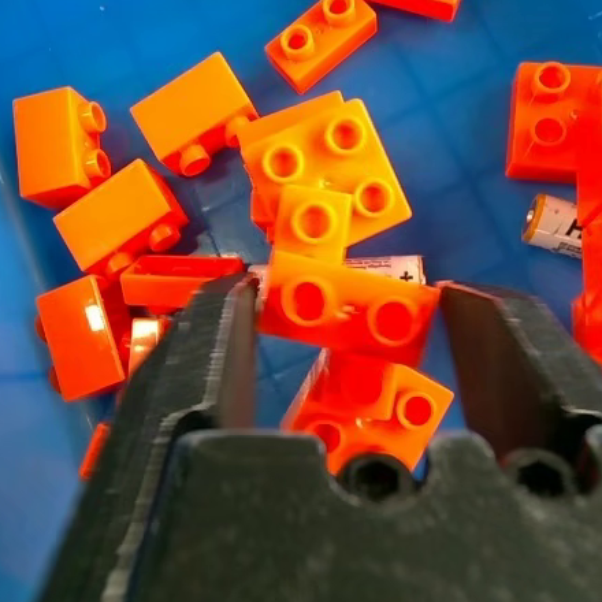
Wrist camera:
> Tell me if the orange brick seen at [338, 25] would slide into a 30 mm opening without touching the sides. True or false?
true
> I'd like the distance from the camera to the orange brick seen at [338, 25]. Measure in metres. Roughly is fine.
About 0.15 m.
